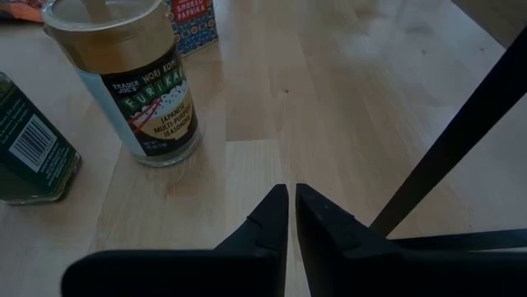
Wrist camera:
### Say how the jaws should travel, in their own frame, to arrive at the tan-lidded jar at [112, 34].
left: 8.5 centimetres, then up: 6.3 centimetres, then forward: 4.5 centimetres

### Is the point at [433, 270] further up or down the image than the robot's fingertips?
down

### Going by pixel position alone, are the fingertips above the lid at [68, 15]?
no

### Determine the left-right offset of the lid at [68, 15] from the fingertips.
left: 11.2 centimetres

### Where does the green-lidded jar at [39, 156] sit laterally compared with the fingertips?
left: 15.6 centimetres

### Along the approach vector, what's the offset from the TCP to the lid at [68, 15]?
about 5.7 centimetres

